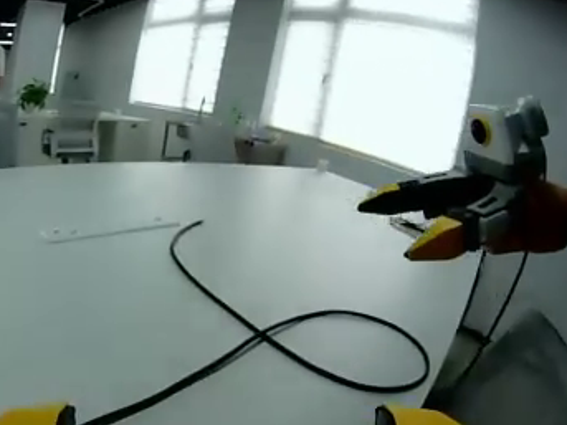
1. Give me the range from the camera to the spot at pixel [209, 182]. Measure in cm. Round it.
120 centimetres.
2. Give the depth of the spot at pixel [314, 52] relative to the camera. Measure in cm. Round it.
Somewhere near 297 centimetres.
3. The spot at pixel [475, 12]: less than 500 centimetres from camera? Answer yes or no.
Yes
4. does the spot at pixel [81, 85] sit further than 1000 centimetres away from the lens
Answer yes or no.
No
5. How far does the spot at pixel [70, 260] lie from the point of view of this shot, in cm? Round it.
That's 47 centimetres.
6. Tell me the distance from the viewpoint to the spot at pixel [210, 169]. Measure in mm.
Depth: 1472 millimetres.
